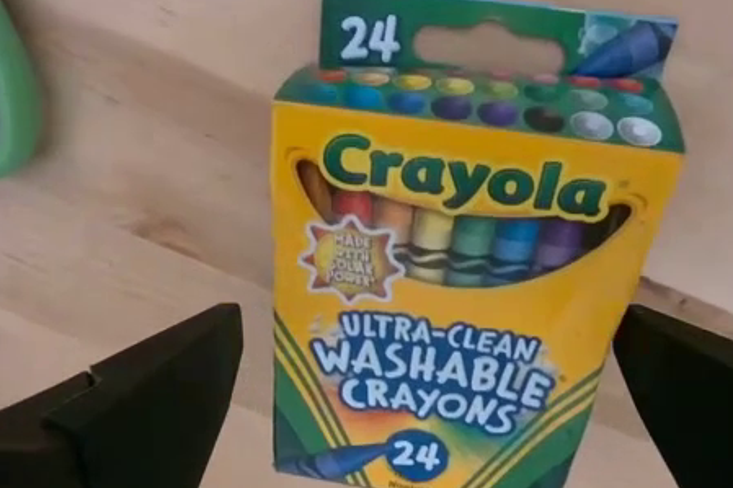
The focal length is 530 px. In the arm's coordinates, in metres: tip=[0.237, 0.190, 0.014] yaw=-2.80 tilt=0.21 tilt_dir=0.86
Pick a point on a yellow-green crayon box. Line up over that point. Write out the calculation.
Yellow-green crayon box: pixel (470, 263)
Spot straight below the gripper: (446, 320)
Error right in the image ≈ 0.004 m
Error up in the image ≈ 0.019 m
Image right, in the arm's axes = (cos(yaw), sin(yaw)) = (cos(-2.80), sin(-2.80)) = (-0.942, -0.335)
Image up, in the arm's axes = (-sin(yaw), cos(yaw)) = (0.335, -0.942)
Move = error right · image right + error up · image up = 0.004 · (-0.942, -0.335) + 0.019 · (0.335, -0.942) = (0.003, -0.019) m
New position = tip + move = (0.237, 0.190) + (0.003, -0.019) = (0.240, 0.171) m
Length of the move = √(0.003² + (-0.019)²) = 0.019 m
Lined up before moving (within 0.02 m)? 0.019 < 0.02, so yes
